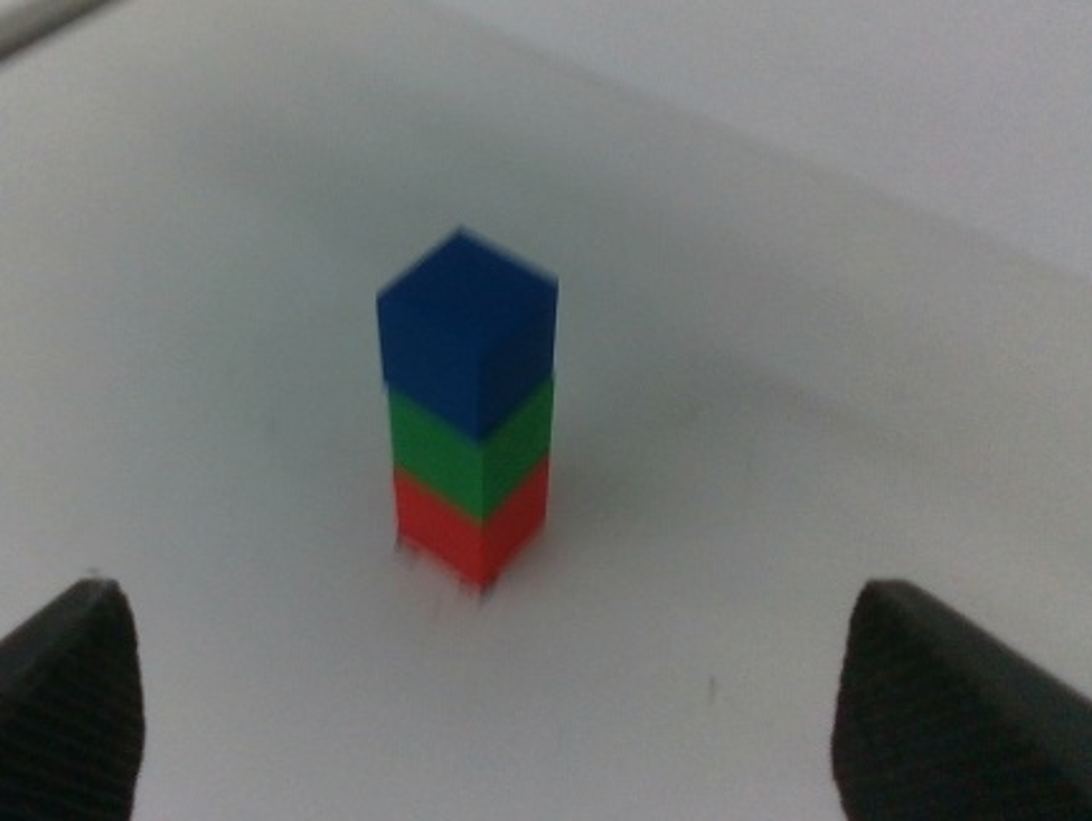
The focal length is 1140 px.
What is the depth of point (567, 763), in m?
0.452
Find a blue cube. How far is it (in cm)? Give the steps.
Location: (471, 303)
Endpoints: (422, 405), (512, 258)
Span in pixels = √((512 - 422)² + (405 - 258)²) = 172 px
True span ≈ 6.7 cm
Distance from the camera = focal length × true span / span in pixels = 1140 × 6.7 / 172 = 44.4 cm
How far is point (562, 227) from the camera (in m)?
0.678
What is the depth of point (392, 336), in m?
0.439
